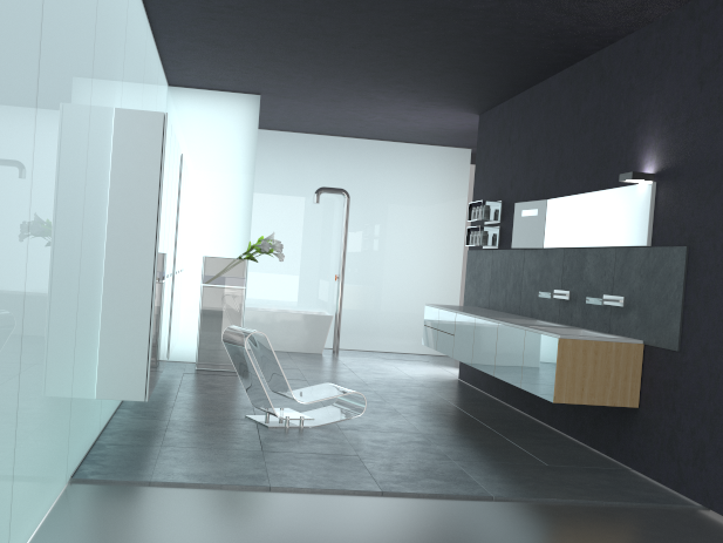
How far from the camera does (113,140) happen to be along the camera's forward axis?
7.91m

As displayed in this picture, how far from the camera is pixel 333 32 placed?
1029 centimetres

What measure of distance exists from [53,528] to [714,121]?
5.34m

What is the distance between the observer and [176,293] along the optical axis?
11997mm

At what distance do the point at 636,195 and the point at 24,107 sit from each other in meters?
5.82

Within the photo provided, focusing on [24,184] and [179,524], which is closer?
[24,184]

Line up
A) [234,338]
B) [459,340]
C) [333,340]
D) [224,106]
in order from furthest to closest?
[333,340] → [224,106] → [459,340] → [234,338]

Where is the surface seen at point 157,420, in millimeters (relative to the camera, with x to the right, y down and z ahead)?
(-1834, 1340, 9321)

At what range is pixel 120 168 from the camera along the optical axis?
26.0ft

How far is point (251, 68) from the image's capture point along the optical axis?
1260 centimetres

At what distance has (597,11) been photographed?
8.72 metres

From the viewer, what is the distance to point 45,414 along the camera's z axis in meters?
5.56

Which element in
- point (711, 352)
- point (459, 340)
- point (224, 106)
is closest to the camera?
point (711, 352)

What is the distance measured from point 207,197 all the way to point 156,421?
5.68 metres

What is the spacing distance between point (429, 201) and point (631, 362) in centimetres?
1045

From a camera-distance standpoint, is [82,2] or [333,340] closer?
[82,2]

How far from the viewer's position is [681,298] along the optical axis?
7.90 metres

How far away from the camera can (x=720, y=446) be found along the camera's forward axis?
23.4 feet

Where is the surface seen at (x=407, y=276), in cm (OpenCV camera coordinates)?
(82, 9, 1870)

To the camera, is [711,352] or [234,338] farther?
[234,338]

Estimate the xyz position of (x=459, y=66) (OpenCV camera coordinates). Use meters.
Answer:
(1.08, -2.25, 11.48)

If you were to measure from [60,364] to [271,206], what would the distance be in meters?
12.5

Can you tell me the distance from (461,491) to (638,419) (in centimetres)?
211
